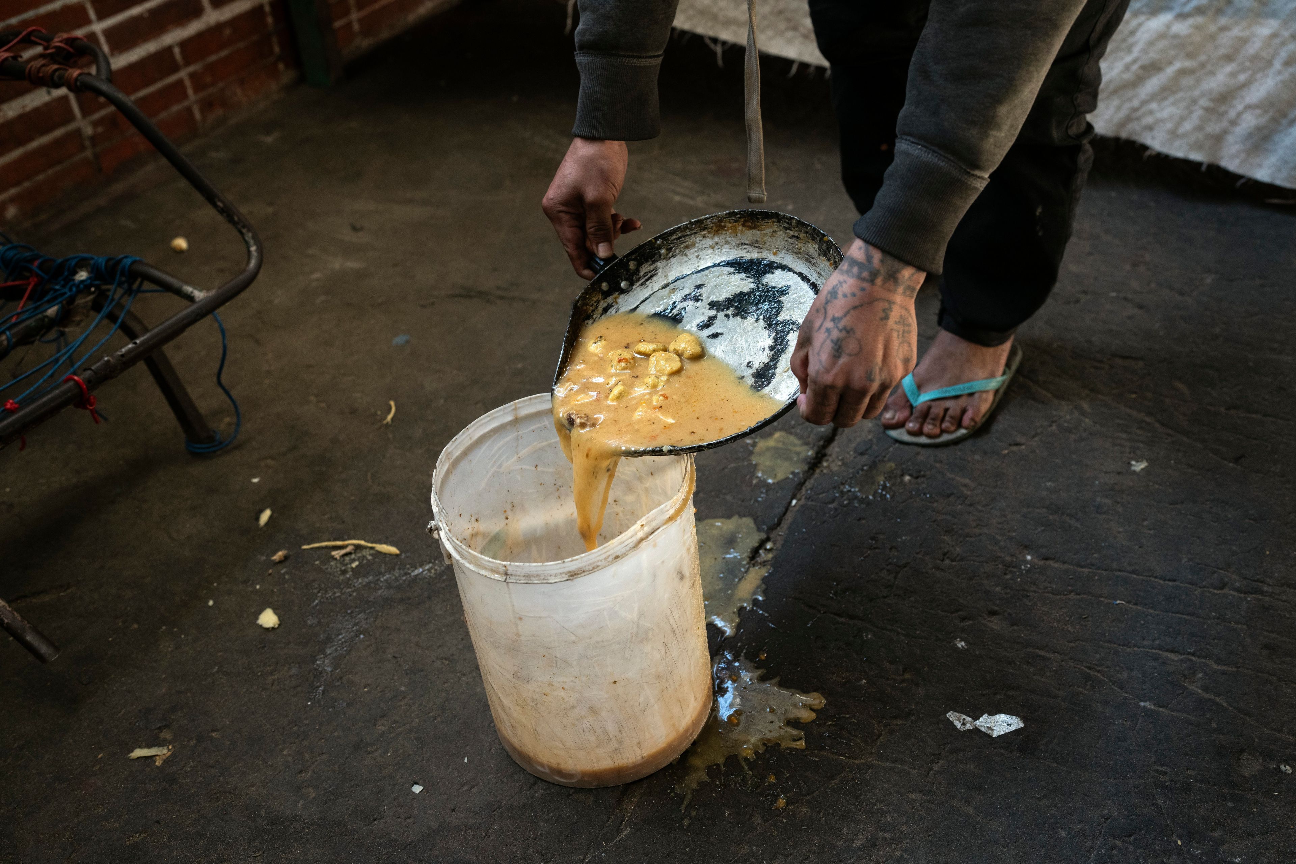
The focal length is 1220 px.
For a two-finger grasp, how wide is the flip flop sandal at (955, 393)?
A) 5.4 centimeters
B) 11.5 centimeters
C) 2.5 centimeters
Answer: B
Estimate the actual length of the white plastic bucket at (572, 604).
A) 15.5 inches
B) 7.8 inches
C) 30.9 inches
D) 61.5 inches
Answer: A
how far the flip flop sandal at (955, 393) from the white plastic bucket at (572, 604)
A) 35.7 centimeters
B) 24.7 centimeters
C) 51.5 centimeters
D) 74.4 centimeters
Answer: D
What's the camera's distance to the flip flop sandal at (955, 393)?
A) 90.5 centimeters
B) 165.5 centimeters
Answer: B
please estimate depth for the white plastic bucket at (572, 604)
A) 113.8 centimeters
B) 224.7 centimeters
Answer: A
